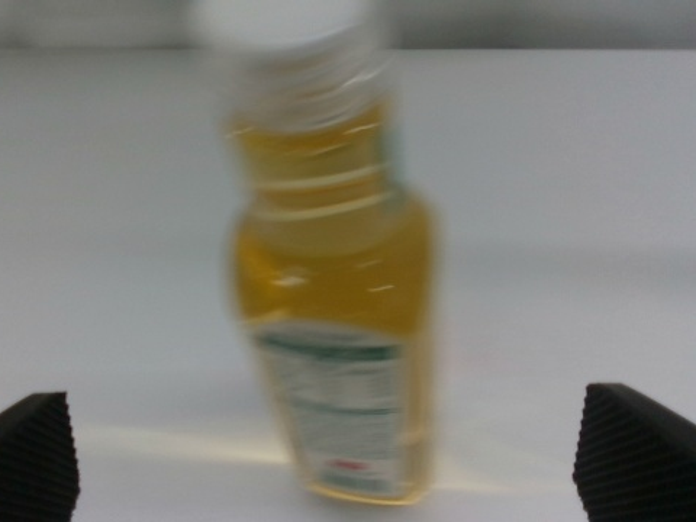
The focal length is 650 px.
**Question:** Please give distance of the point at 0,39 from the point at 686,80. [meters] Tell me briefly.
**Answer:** The distance separating the point at 0,39 and the point at 686,80 is roughly 0.519 meters.

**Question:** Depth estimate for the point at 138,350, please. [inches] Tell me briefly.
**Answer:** The point at 138,350 has a depth from the camera of 12.7 inches.

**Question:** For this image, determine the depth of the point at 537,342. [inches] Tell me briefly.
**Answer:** Looking through the camera, the point at 537,342 is about 12.4 inches away.

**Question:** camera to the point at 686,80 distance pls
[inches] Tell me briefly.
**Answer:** The range from the camera to the point at 686,80 is 17.7 inches.

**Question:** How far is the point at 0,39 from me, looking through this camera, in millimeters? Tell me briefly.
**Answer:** The range from the camera to the point at 0,39 is 528 millimeters.

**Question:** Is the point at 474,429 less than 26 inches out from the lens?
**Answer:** yes

